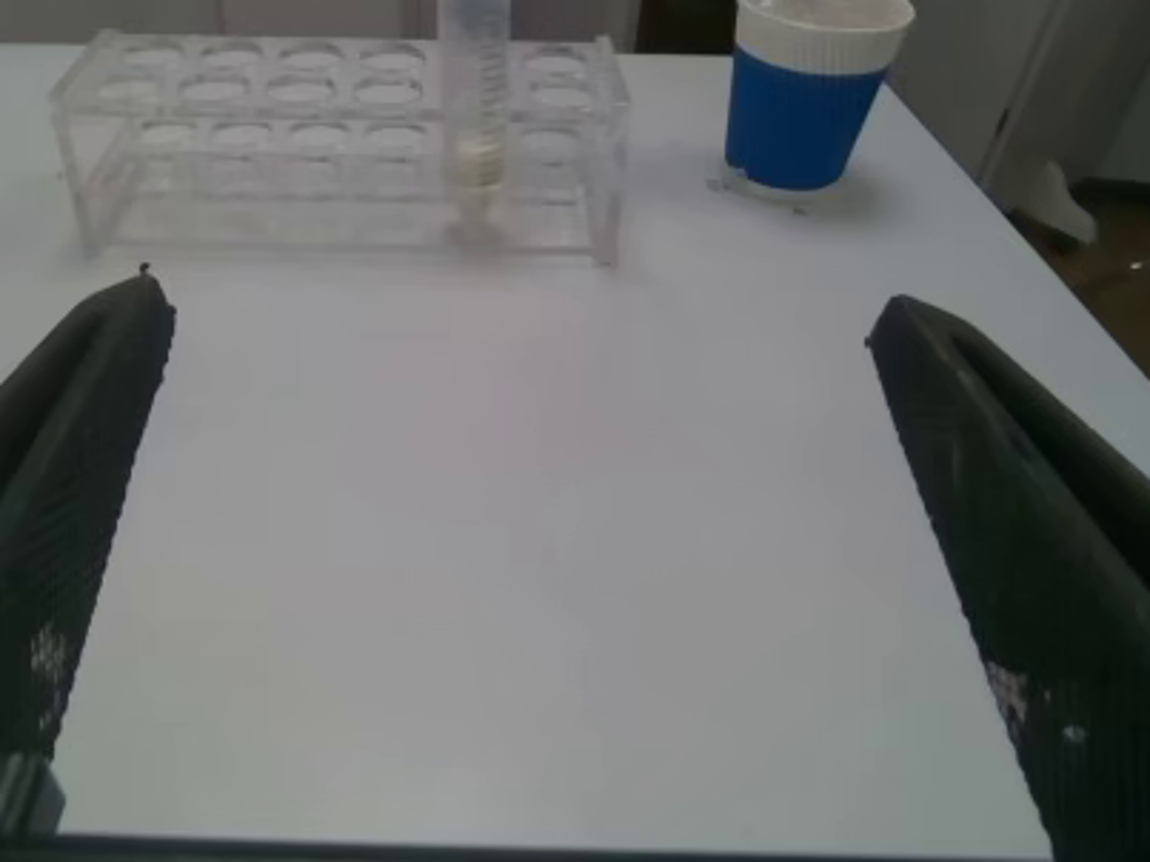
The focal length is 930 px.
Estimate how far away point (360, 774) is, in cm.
23.6
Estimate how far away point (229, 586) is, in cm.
28.0
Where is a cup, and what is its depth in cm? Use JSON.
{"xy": [823, 29], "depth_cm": 39.5}
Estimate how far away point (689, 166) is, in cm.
48.4
